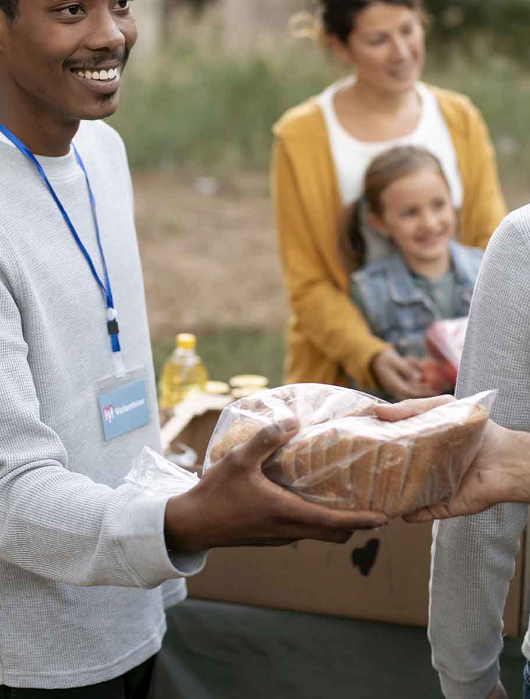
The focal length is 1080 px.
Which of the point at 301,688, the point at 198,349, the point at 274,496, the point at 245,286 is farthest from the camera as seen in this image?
the point at 245,286

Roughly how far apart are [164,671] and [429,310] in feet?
4.40

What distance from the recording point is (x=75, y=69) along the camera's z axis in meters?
1.74

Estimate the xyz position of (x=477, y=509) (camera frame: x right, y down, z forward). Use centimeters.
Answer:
(30, 22, 151)

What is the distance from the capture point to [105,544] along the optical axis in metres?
1.45

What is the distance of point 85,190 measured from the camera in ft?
6.30

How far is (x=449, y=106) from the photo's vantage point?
11.6 feet

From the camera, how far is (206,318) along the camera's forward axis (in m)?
7.83

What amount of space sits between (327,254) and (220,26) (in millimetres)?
9717

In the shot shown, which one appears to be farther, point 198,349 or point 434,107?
point 198,349

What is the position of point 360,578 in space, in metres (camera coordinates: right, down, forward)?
(0.23, 0.54, 2.59)

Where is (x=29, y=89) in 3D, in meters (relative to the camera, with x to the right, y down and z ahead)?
(-0.38, -0.42, 1.75)

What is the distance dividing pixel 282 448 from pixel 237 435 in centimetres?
8

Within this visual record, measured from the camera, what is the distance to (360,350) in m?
3.25

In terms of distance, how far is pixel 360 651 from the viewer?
2599 mm

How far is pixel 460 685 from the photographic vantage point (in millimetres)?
1819

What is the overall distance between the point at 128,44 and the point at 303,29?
7.42 feet

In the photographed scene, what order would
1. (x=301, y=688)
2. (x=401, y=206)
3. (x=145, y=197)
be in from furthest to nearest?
(x=145, y=197)
(x=401, y=206)
(x=301, y=688)

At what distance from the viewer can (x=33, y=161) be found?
1785 millimetres

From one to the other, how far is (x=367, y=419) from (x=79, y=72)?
75cm

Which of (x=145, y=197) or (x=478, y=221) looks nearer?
(x=478, y=221)

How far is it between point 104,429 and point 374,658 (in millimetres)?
1082

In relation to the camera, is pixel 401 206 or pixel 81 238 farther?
pixel 401 206
